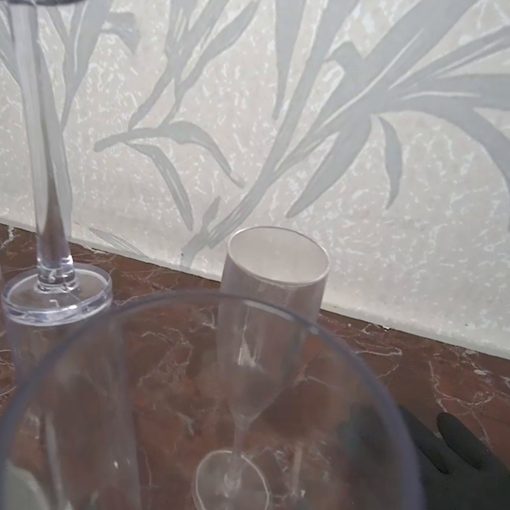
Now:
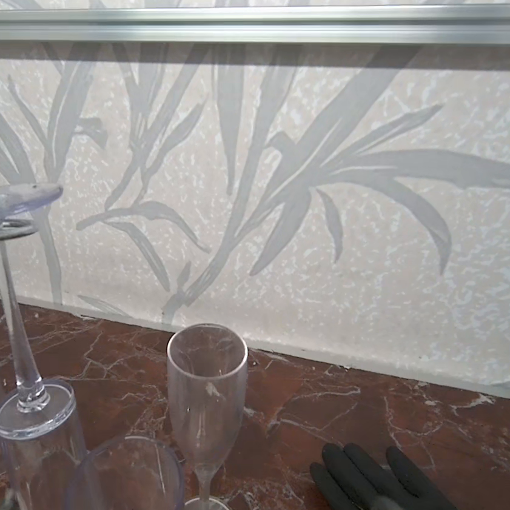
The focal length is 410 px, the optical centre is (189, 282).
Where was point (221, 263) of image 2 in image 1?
[254, 201]
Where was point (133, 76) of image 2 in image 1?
out of view
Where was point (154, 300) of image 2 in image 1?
[174, 239]
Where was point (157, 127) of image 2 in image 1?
[200, 29]
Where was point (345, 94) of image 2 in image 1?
out of view
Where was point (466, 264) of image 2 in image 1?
out of view
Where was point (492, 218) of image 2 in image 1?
out of view
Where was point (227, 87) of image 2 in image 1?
out of view
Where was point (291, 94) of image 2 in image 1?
out of view
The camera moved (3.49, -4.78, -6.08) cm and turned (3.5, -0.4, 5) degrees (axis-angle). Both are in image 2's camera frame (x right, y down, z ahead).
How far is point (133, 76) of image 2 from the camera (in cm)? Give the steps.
In image 1: out of view, so can't triangulate
Estimated depth: about 51.1 cm
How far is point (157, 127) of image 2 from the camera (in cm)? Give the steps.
In image 1: (200, 29)
Lens distortion: small, but non-square pixels can throw off triangulation
Estimated depth: about 53.3 cm
